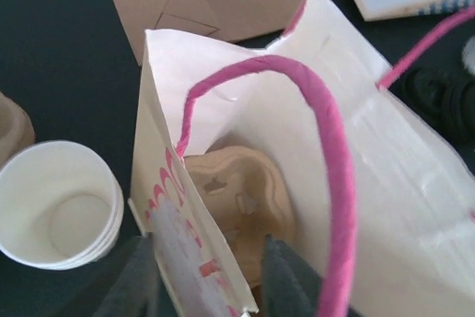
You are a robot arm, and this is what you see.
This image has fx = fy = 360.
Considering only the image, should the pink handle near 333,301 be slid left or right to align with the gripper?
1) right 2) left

2

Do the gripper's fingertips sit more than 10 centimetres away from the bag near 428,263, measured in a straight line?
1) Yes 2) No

1

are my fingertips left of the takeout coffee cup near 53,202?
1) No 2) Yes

1

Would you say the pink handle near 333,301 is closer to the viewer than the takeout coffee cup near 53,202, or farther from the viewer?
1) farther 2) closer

2

